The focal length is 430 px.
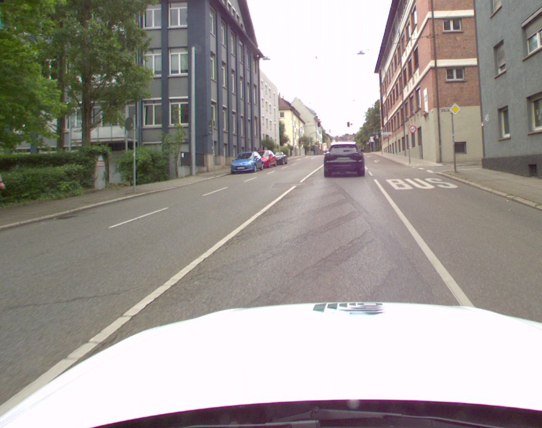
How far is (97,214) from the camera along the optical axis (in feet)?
44.3

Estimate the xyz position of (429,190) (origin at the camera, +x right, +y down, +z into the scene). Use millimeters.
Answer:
(5024, -700, 12871)

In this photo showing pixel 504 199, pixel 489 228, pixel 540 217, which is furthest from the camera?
pixel 504 199

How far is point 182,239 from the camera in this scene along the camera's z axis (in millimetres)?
7870

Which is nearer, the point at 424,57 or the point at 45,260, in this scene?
the point at 45,260

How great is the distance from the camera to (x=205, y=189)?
1823cm

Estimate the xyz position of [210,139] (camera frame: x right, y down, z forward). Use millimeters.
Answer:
(-4338, -5608, 32816)

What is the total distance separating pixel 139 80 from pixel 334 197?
13.1 m

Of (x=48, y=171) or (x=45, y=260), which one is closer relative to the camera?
(x=45, y=260)

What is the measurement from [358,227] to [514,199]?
16.2 feet

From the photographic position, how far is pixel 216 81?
34.5 metres

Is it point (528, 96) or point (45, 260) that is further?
point (528, 96)

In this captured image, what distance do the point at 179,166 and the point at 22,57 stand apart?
66.9 ft

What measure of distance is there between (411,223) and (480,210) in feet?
6.95

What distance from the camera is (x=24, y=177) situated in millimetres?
15312

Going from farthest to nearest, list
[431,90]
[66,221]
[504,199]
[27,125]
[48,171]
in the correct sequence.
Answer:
[431,90] > [48,171] > [27,125] > [66,221] > [504,199]

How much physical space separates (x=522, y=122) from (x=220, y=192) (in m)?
11.4

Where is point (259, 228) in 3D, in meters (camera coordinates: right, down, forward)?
(-0.15, 0.23, 8.27)

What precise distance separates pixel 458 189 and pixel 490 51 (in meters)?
8.15

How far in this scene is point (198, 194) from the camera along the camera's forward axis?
1622 centimetres

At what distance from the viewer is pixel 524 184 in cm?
1190

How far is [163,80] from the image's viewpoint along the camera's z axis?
32463 mm

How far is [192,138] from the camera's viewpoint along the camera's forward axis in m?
32.5
